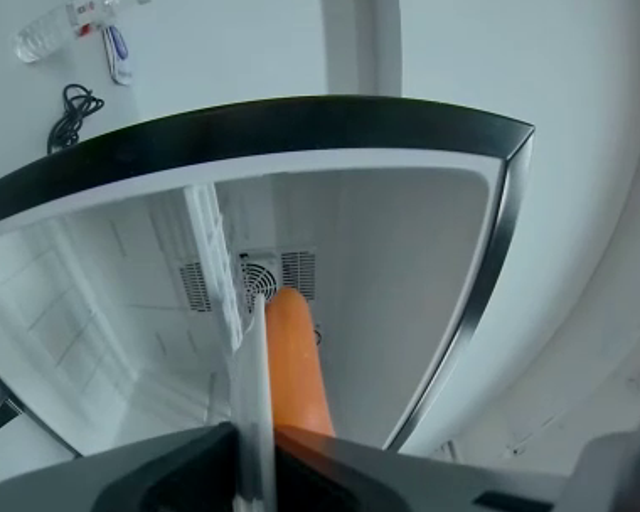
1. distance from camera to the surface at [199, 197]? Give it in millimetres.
111
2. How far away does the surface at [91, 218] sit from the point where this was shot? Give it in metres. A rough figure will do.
0.25
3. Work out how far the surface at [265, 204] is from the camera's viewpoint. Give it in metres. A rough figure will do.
0.33
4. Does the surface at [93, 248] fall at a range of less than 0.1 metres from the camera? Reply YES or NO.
NO
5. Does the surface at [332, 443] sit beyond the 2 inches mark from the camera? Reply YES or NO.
YES
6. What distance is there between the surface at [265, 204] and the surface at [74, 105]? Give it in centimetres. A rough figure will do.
47
